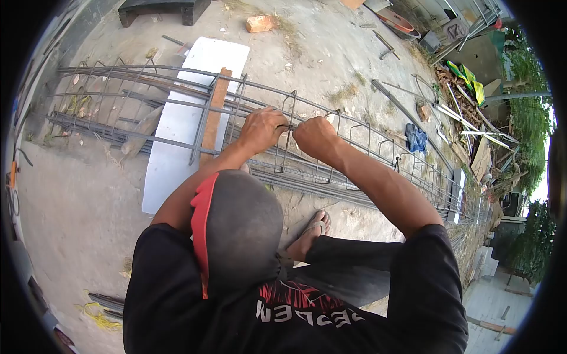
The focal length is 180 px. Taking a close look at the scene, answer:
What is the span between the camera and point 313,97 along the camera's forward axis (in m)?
0.730

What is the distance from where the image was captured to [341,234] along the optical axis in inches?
31.11

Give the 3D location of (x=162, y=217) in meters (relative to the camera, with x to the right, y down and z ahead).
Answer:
(-0.192, 0.066, 0.235)

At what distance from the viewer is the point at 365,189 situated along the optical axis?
305mm

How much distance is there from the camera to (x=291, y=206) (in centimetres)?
71.3

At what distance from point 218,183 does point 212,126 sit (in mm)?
267

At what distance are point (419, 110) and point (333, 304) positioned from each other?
4.612 ft

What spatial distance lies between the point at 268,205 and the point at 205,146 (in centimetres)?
28.2

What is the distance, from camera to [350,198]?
2.589 ft

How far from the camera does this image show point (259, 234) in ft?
0.592

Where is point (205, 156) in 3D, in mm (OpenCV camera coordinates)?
(-184, -44, 392)

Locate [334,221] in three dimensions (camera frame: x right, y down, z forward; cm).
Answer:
(22.7, 20.4, 78.1)

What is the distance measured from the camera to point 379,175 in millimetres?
281

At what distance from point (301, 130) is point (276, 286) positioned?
317 mm

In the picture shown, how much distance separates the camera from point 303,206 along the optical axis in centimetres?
73.2

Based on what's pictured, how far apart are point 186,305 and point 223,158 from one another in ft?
0.917

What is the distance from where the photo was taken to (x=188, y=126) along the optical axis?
430 mm
